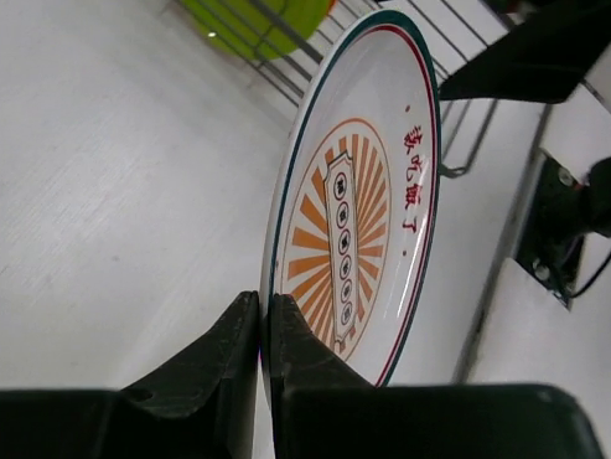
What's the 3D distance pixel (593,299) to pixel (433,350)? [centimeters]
31.4cm
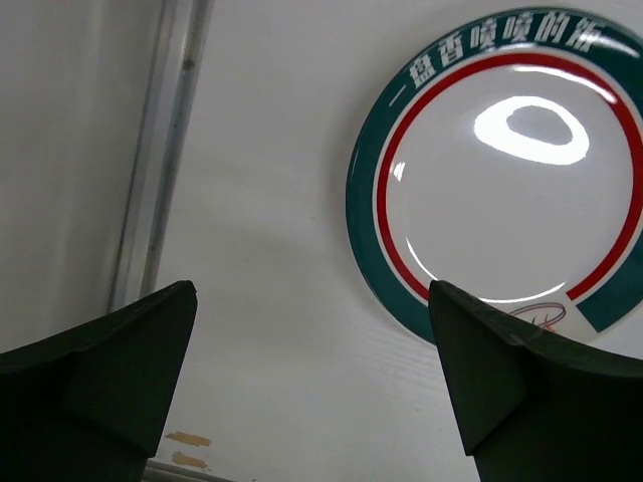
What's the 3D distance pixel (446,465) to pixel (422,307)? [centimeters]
13.0cm
